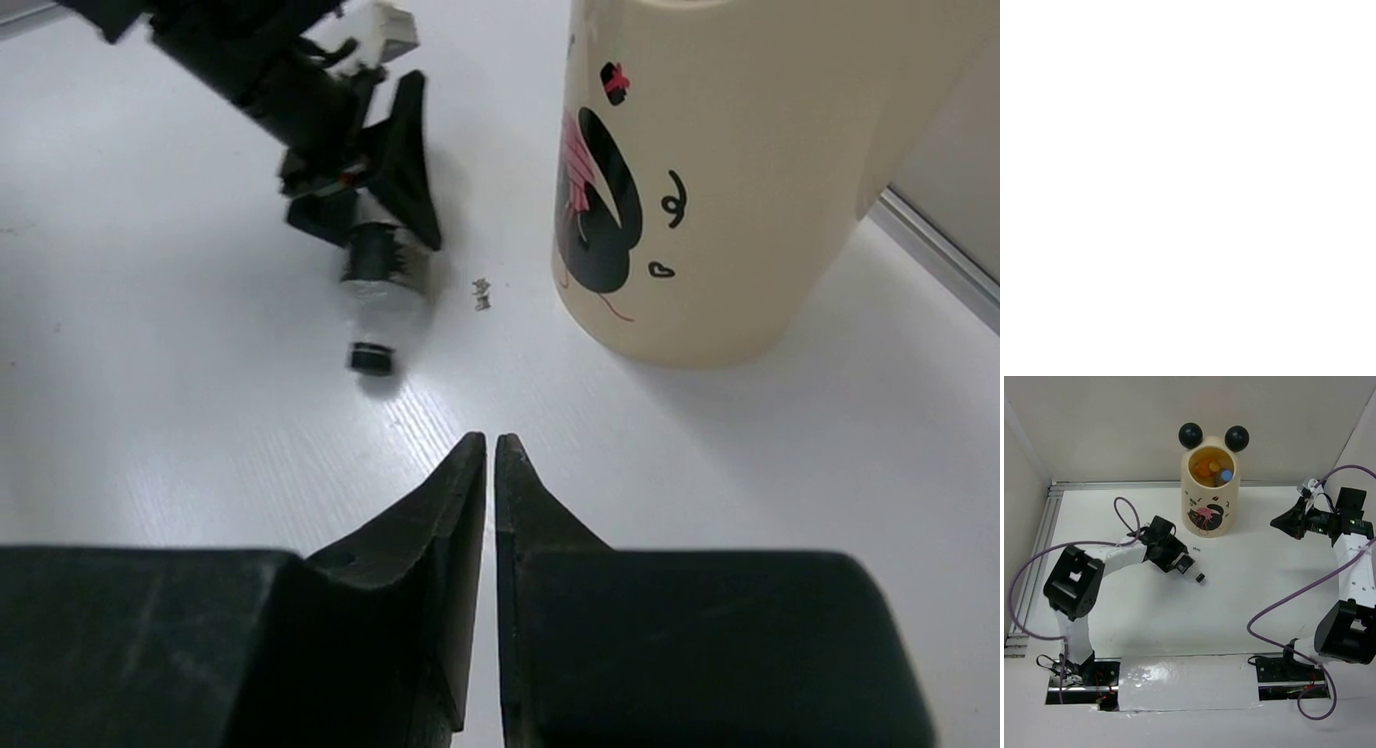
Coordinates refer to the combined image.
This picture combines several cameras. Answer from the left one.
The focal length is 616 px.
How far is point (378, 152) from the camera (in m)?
0.392
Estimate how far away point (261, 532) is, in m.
0.404
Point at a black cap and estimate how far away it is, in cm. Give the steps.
Position in the image: (370, 358)
Edges: (349, 356), (393, 362)
Apparent size = sqrt((393 - 349)^2 + (362 - 356)^2) = 44 px
True size: about 3.2 cm
Distance from the camera = focal length * true size / apparent size = 616 * 3.2 / 44 = 44.8 cm
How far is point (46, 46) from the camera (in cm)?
63.1
